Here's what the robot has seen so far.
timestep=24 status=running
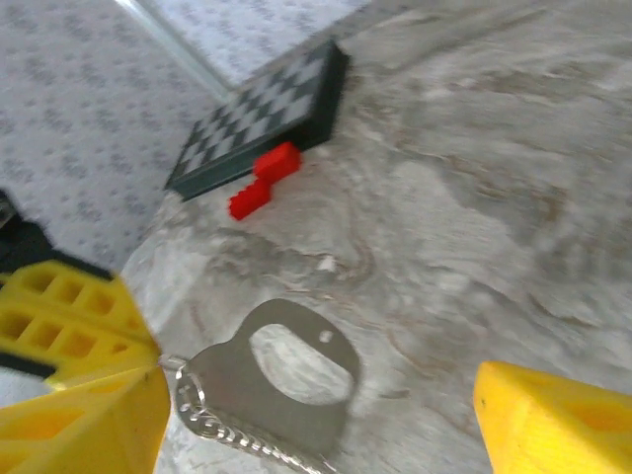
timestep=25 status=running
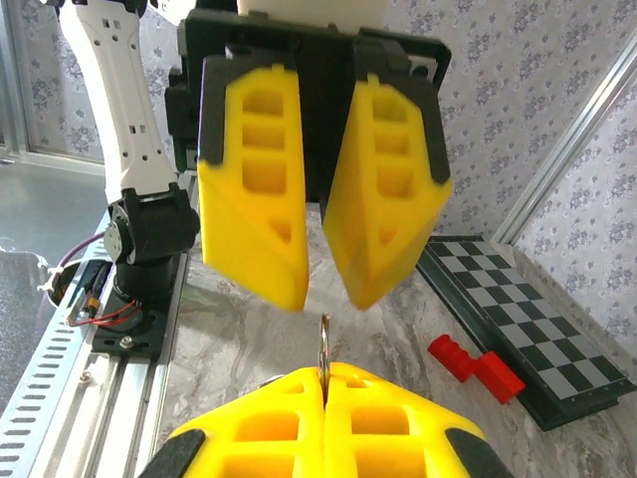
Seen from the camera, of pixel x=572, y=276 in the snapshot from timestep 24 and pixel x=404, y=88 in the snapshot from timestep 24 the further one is pixel x=404, y=88 in the snapshot from timestep 24.
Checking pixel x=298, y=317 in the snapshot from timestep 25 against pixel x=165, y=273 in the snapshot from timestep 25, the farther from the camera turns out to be pixel x=298, y=317 in the snapshot from timestep 25.
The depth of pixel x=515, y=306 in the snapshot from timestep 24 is 25.1 cm.
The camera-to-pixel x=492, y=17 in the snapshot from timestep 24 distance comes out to 42.2 cm.
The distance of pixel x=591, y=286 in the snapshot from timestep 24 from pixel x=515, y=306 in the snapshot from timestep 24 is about 4.3 cm.
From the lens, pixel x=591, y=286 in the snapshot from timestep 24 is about 22.9 cm away.
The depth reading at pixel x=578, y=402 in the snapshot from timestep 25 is 49.9 cm.
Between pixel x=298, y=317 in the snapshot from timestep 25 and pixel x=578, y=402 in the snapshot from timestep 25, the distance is 38.2 cm.
